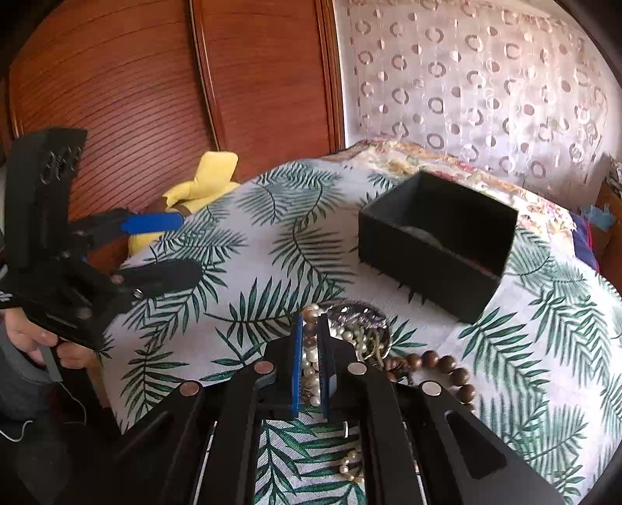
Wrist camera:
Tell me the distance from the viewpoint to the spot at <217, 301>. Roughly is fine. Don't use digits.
twenty-one centimetres
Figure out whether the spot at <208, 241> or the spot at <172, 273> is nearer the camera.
the spot at <172, 273>
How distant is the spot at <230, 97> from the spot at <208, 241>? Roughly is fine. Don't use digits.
seventy-five centimetres
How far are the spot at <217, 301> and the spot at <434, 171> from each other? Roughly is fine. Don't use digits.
one hundred seventeen centimetres
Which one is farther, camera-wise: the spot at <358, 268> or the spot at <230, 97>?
the spot at <230, 97>
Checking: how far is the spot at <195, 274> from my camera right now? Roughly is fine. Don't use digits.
twelve centimetres
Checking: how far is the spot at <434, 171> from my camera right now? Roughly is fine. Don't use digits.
one hundred two centimetres
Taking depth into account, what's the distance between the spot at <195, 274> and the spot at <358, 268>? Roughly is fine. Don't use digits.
fifteen centimetres
